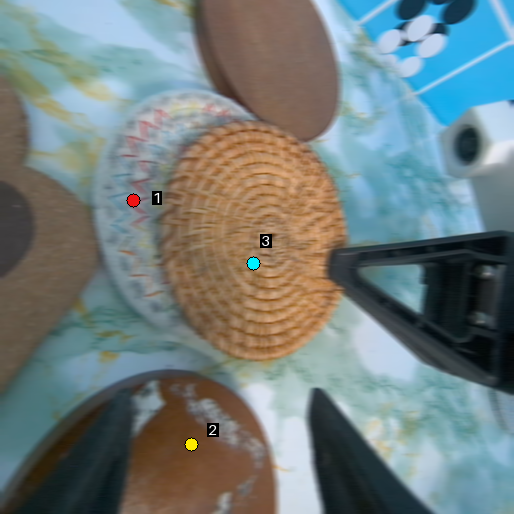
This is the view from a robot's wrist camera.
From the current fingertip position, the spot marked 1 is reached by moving 3.3 cm left, 4.9 cm up and 4.8 cm forward.
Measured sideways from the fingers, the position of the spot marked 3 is 1.8 cm right.
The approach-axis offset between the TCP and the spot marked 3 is 5.5 cm.
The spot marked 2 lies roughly 2.8 cm from the fingertips.
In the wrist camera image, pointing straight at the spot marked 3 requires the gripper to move up.
